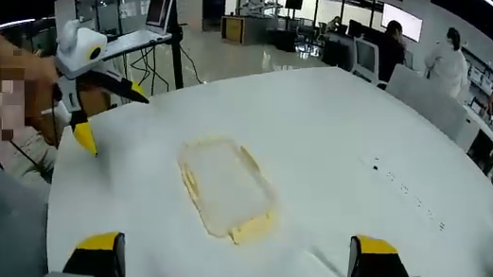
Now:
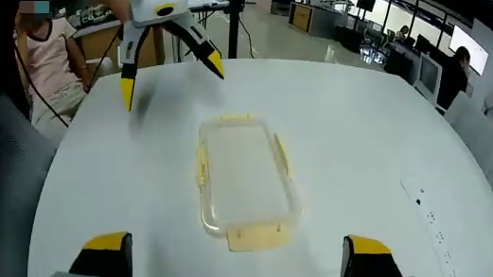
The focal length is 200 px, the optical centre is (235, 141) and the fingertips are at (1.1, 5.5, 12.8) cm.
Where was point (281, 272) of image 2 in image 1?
[281, 247]
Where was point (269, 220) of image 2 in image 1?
[258, 212]
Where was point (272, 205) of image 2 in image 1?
[255, 201]
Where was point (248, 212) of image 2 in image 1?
[239, 211]
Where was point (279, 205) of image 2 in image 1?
[261, 199]
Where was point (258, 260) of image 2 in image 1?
[260, 243]
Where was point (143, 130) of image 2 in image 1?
[124, 169]
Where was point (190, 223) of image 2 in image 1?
[196, 231]
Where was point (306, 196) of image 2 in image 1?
[280, 187]
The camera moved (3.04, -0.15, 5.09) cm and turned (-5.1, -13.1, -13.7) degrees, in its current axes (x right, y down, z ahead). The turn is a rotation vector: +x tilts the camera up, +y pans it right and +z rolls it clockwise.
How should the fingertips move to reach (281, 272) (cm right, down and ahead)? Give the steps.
Same point in image 1: (281, 247)
Lens distortion: too large to triangulate
Depth by eye ≈ 16.4 cm
Right of the camera ≈ 4.6 cm
Down from the camera ≈ 13.1 cm
From the fingertips = (right, down, depth) - fingertips = (4.6, 13.1, 16.4) - (1.1, 5.5, 12.8) = (3.5, 7.6, 3.6) cm
Is that point where the fingertips would close? no
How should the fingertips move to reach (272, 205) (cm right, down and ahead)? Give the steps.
Same point in image 1: (255, 201)
Lens distortion: small
Without the rotation = (255, 201) rotated by (5.1, 13.1, 13.7) degrees = (288, 193)
Disparity in x = 288 - 272 = 16 px
Pixels from centre = 288 - 235 = 53 px
Depth = (focal length × move right - pixels from centre × move ahead) / disparity = (200 × 3.04 - 53 × 5.09) / 16 = (608 - 269.77) / 16 = 338.23 / 16 = 21.1 cm
Right of the camera ≈ 4.0 cm
Down from the camera ≈ 7.1 cm
From the fingertips = (right, down, depth) - fingertips = (4.0, 7.1, 21.1) - (1.1, 5.5, 12.8) = (2.9, 1.6, 8.3) cm
Is that point where the fingertips would close? no
